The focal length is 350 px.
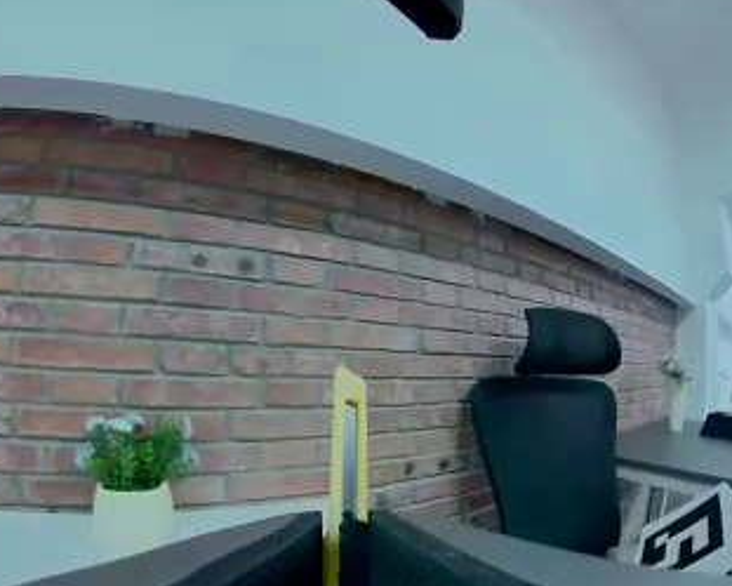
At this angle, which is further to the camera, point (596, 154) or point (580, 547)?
point (596, 154)

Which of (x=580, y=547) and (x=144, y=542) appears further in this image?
(x=580, y=547)

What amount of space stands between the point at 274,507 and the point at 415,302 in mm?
551

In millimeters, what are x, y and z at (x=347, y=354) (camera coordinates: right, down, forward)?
(-39, 129, 736)

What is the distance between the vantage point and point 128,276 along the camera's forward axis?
21.80 inches

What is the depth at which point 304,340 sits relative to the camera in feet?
2.28

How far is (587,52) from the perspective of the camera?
137.2 centimetres

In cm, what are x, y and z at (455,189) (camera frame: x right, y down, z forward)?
(21.2, -24.8, 83.1)

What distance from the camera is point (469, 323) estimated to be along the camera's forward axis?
0.92 m

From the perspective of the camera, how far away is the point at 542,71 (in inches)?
42.34

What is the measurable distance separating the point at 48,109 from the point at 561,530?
149.4 cm

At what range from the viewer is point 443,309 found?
88.6 cm

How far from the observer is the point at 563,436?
2.801ft

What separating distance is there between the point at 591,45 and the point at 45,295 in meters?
2.27

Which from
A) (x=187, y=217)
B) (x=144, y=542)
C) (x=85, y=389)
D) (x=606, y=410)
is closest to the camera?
(x=144, y=542)

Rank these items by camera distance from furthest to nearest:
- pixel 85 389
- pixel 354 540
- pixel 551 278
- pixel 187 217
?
1. pixel 551 278
2. pixel 187 217
3. pixel 85 389
4. pixel 354 540

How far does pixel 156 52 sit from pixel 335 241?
48.8cm

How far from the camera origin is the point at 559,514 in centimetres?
75.4

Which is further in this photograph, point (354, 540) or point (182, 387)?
point (182, 387)

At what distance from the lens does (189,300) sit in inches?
23.57

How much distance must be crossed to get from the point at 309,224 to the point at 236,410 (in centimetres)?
40.4

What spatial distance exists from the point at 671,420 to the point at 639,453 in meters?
0.61

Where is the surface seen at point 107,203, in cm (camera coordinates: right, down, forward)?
(-46.4, -17.5, 55.1)
